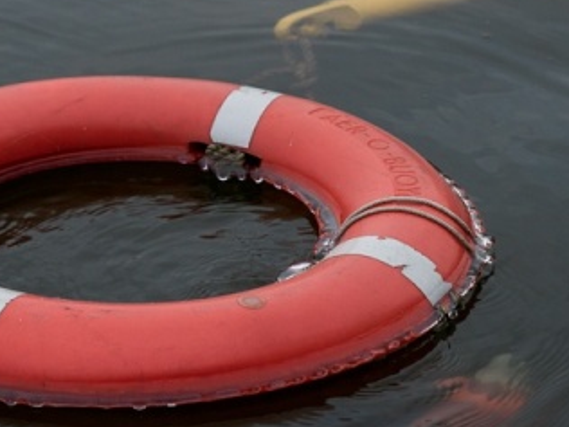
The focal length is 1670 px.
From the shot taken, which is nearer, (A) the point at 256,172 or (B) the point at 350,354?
(B) the point at 350,354

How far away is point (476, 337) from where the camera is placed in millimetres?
4306

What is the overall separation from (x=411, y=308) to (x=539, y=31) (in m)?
1.96

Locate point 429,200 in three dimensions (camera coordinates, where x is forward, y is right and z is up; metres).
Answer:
(4.49, 0.39, 0.03)

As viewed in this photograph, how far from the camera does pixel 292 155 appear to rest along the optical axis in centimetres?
483

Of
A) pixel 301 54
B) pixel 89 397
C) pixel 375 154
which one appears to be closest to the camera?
pixel 89 397

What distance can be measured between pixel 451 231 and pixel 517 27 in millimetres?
1650

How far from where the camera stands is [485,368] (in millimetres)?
4188

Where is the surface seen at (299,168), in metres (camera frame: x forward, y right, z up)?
(4.82, 0.04, 0.13)

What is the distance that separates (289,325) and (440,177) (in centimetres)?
89

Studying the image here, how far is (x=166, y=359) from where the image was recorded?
3933mm

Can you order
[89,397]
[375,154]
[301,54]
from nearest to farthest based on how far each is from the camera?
1. [89,397]
2. [375,154]
3. [301,54]

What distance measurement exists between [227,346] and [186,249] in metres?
0.73

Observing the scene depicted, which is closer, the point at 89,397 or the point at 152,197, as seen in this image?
the point at 89,397

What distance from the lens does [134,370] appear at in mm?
3914

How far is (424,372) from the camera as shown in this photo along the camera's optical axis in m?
4.17

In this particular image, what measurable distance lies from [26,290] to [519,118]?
1766 mm

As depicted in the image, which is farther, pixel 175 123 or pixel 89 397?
pixel 175 123

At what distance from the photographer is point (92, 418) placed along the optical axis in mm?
3956

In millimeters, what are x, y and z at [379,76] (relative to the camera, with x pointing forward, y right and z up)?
(5576, 315, 457)

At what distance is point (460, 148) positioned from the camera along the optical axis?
5159mm

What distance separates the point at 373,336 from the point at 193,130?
1.08 metres

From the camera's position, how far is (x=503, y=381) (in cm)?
414
